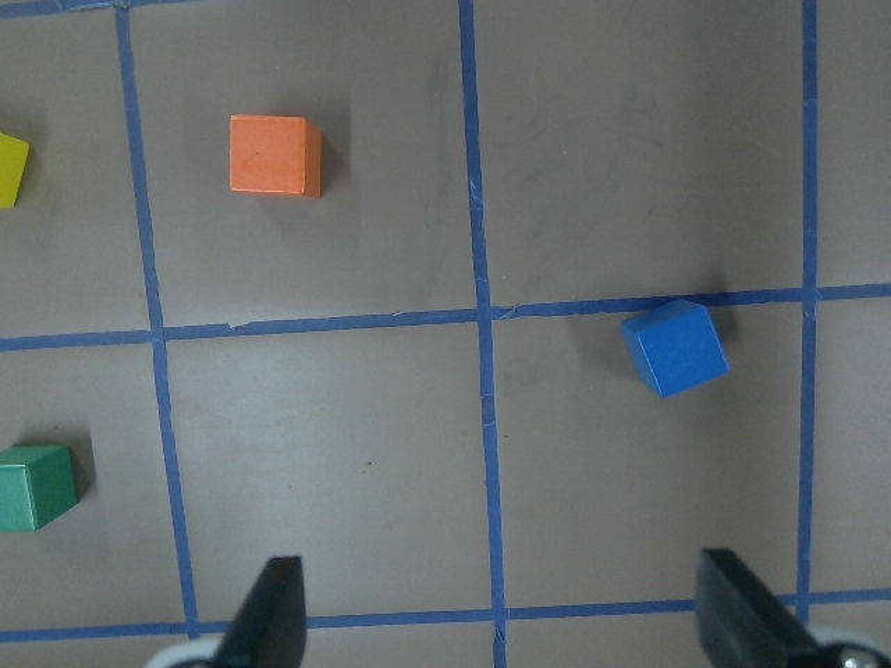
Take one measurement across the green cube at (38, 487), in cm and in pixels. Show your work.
True span ≈ 6.2 cm
Endpoints: (38, 446), (38, 528)
Span in the image = 528 − 446 = 82 px
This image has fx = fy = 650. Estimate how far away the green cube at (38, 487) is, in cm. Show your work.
Depth = focal length × true span ÷ span in the image = 650 × 6.2 ÷ 82 = 49.1 cm
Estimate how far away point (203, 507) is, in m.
0.504
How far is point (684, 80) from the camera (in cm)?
45.3
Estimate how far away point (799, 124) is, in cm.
45.5
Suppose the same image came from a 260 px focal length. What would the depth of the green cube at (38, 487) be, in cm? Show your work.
Depth = focal length × true span ÷ span in the image = 260 × 6.2 ÷ 82 = 19.7 cm
